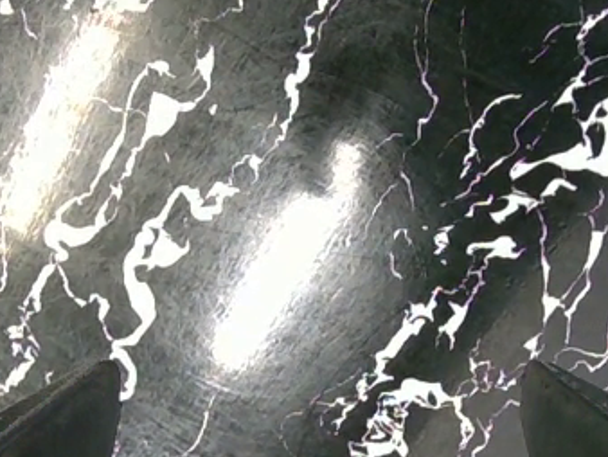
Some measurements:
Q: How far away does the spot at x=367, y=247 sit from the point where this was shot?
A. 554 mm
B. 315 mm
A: B
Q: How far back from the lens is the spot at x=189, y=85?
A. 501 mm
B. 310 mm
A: B
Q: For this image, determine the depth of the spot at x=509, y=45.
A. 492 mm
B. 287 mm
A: B
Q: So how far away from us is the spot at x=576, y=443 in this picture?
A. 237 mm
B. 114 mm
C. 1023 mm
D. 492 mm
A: B
